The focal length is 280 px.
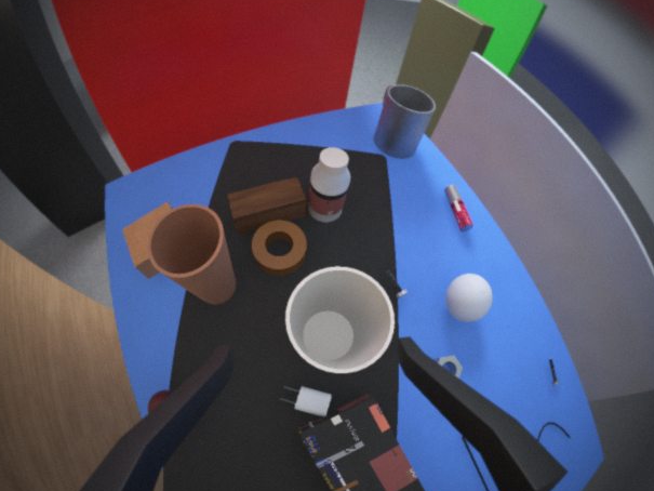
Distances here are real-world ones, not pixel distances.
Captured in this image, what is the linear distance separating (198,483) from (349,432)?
17.2 cm

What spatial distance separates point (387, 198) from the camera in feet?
1.265

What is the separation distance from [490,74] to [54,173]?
1.547 m

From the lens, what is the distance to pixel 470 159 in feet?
2.000

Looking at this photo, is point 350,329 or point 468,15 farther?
point 468,15

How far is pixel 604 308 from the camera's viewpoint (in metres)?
0.366

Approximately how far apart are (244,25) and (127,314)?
1.660 feet

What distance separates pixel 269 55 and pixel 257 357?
0.540 metres

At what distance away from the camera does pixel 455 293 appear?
0.288 metres

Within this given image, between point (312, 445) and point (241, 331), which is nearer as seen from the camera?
point (312, 445)

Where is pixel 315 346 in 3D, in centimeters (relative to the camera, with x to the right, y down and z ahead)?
(-1.2, 10.5, 28.2)

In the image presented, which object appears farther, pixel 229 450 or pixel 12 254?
pixel 12 254

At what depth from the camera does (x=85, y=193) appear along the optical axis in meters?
0.974

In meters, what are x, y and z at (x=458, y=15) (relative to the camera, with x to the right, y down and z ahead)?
(0.545, -0.933, 0.800)

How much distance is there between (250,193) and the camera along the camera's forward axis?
31.9cm

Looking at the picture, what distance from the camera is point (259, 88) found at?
1.757 ft

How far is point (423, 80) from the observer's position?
3.845 ft

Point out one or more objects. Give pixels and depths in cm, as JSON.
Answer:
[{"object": "cup", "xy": [339, 319], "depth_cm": 29.8}, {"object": "bolt", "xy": [396, 286], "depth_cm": 31.8}, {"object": "box", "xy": [362, 456], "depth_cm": 21.0}, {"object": "block", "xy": [267, 204], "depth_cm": 31.4}, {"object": "bottle", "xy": [329, 185], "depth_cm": 29.6}, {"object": "plug", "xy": [311, 401], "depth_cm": 24.4}]
